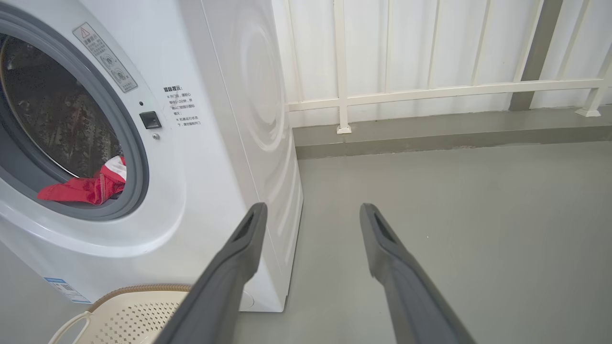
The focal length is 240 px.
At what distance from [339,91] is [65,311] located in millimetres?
1282

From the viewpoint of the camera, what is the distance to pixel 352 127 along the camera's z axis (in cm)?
127.1

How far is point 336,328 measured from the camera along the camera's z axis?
50.9 cm

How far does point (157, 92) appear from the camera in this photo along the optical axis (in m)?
0.27

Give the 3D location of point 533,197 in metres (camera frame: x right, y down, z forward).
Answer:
(0.761, 0.020, 0.750)

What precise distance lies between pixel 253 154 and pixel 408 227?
1.814 feet

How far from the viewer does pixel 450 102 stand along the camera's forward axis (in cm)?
122.1

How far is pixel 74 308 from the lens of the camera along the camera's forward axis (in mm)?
636

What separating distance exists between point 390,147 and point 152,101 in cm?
102.4

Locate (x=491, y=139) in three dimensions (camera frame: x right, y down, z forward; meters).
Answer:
(0.847, -0.237, 1.035)

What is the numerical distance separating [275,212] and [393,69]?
0.99 metres

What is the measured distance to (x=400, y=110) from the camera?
1.27 metres

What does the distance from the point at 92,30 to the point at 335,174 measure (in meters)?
0.88

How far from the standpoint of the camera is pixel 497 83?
1071 millimetres

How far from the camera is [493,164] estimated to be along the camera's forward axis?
0.94 meters

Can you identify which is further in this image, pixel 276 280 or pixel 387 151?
pixel 387 151

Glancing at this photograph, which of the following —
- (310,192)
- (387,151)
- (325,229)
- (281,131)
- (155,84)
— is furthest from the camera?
(387,151)

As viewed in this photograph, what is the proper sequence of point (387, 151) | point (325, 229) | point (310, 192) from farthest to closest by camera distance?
point (387, 151)
point (310, 192)
point (325, 229)

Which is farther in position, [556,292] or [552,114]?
[552,114]

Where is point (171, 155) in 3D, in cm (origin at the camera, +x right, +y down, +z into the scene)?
(-18.8, -5.1, 33.4)

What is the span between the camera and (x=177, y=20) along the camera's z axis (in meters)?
0.23

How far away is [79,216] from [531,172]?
1369mm

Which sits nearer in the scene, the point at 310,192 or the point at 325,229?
the point at 325,229
